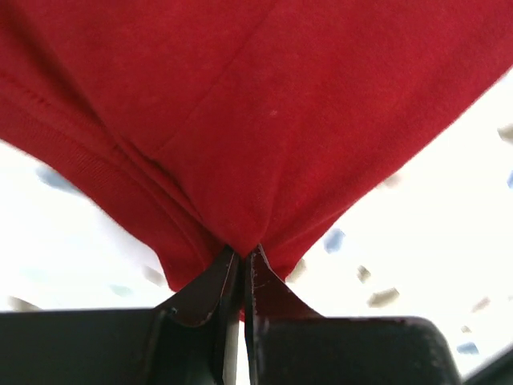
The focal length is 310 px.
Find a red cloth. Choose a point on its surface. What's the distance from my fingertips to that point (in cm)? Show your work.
Where the fingertips would meet: pixel (244, 246), depth ≈ 14.8 cm
Red cloth: pixel (232, 122), depth ≈ 12.6 cm
Ahead = object depth − fingertip depth = 12.6 − 14.8 = -2.2 cm
Right of the fingertips ≈ -0.3 cm
Down from the fingertips ≈ -5.4 cm
Distance = √(ahead² + right² + down²) = √((-2.2)² + (-0.3)² + (-5.4)²) = 5.8 cm
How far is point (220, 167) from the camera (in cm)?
13.1
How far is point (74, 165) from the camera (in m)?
0.117
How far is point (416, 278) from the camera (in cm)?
18.2
